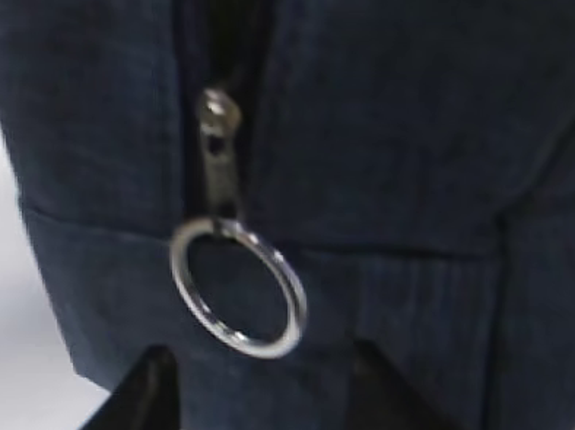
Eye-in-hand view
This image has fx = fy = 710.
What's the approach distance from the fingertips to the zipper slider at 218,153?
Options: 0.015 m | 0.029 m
0.015 m
